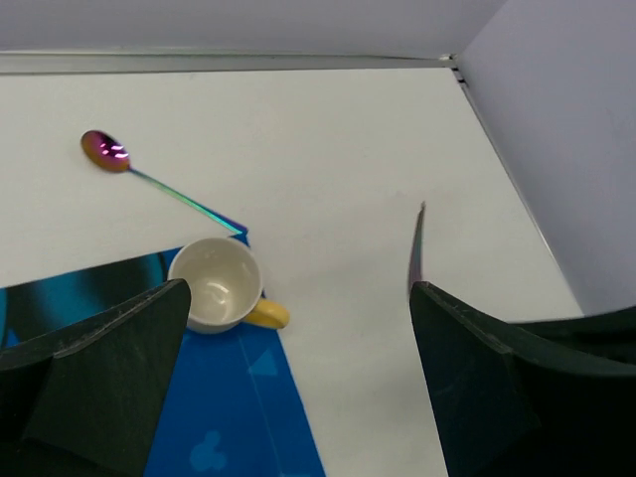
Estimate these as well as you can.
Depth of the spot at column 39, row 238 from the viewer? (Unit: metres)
Approx. 0.39 metres.
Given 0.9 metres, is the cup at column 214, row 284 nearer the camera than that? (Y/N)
Y.
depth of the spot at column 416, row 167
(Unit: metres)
Approx. 0.61 metres.
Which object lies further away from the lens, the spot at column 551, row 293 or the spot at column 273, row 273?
The spot at column 551, row 293.
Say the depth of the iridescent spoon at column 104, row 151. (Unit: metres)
Approx. 0.42 metres.
